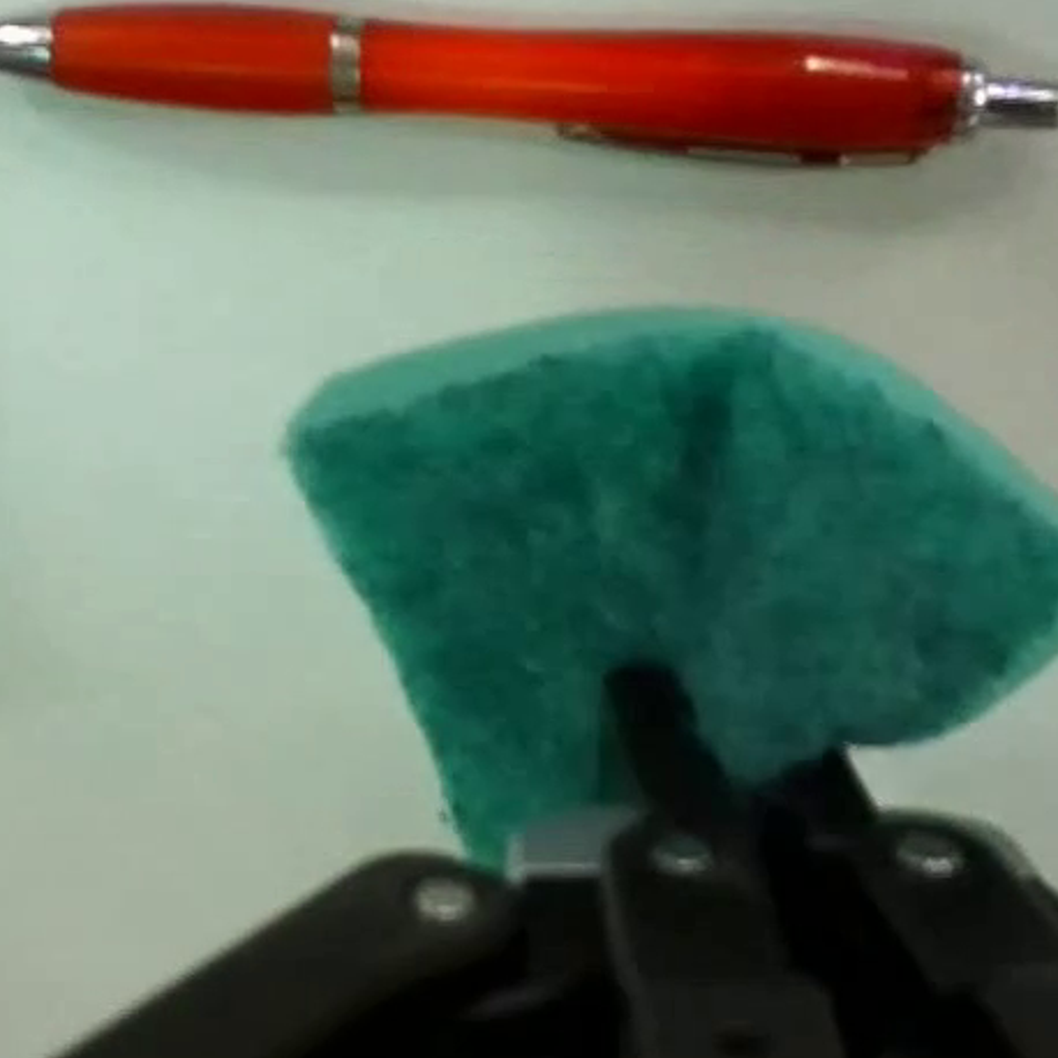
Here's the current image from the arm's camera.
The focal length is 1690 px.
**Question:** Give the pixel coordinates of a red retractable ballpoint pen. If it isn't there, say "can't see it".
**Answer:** column 659, row 79

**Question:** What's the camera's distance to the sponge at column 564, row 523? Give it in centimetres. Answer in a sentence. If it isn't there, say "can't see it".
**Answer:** The depth is 15.6 cm.

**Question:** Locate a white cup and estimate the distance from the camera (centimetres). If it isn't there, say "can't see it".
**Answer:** can't see it

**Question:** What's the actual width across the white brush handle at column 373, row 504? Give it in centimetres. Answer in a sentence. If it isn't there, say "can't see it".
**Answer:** can't see it

